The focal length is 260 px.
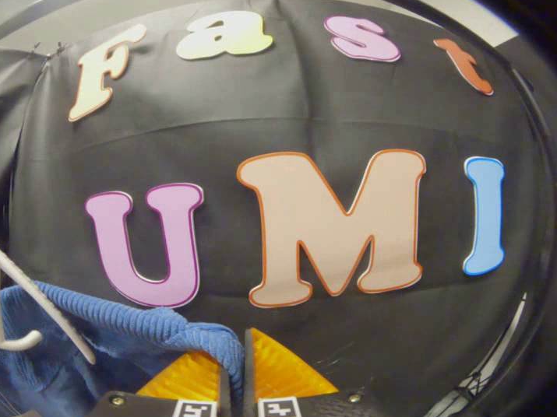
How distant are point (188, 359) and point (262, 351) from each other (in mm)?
37

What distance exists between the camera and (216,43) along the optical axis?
0.468 m

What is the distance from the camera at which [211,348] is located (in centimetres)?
9.5

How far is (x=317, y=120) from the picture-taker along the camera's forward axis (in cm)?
42.6

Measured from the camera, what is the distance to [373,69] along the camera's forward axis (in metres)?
0.459

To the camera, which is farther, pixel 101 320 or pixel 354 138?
pixel 354 138

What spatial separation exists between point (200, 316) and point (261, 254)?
189 millimetres

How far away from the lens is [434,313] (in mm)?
415

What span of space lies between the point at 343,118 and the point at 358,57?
230 mm

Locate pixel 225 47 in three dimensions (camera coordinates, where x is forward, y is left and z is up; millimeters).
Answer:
(466, 101, 439)

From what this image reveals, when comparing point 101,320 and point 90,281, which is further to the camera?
point 90,281

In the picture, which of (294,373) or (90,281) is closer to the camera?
(294,373)

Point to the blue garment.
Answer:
(56, 358)

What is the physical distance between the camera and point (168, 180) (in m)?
0.425

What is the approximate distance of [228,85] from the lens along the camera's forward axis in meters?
0.438

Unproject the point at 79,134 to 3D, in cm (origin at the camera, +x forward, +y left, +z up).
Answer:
(44.0, 47.2, 22.5)

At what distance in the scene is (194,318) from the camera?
42.3 centimetres

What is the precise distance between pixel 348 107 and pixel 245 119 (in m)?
0.197
